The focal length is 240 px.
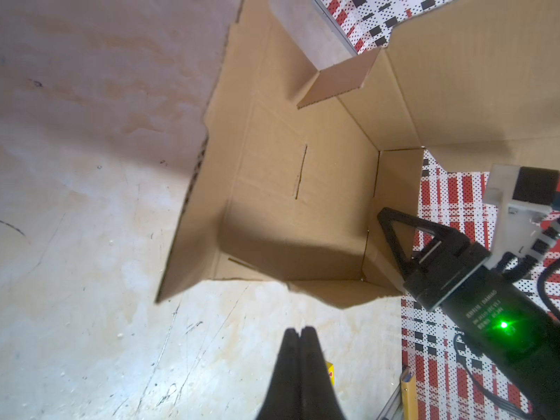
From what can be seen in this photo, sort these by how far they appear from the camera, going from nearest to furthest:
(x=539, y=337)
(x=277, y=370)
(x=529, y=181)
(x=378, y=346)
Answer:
(x=277, y=370)
(x=539, y=337)
(x=529, y=181)
(x=378, y=346)

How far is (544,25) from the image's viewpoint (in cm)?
10.3

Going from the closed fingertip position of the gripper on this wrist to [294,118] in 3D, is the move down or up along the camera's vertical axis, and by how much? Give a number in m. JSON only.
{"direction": "up", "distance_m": 0.109}

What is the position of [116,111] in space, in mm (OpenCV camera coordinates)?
(-118, -67, 182)

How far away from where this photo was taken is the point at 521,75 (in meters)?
0.13

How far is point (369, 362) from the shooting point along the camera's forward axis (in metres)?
0.47

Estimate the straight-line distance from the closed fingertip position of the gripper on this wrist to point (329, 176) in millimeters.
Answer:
137

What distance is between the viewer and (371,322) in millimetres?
489

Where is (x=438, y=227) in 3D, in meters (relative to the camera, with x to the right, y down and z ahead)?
(0.152, 0.016, 0.215)

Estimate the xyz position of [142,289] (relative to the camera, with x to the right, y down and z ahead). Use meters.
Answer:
(-0.103, 0.056, 0.189)

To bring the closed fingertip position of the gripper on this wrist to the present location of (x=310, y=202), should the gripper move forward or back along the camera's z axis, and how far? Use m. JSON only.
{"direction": "forward", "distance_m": 0.092}

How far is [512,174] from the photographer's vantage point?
190mm

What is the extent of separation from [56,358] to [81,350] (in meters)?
0.01

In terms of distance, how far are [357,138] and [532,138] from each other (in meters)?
0.14

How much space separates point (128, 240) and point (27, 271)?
0.165ft

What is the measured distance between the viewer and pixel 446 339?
0.62 metres

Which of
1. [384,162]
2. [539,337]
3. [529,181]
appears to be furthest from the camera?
[384,162]

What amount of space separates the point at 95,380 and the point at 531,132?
0.36 meters

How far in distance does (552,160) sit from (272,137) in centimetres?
26.2

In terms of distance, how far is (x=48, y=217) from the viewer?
15.6 centimetres

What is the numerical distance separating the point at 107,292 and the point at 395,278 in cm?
24.9

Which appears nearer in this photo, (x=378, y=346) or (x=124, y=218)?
(x=124, y=218)

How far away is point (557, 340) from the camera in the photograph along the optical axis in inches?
5.74

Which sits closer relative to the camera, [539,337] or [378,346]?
[539,337]

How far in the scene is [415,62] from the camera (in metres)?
0.14

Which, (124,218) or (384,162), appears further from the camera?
(384,162)

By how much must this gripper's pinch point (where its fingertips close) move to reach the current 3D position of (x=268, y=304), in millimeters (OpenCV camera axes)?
(-20, 53, 185)
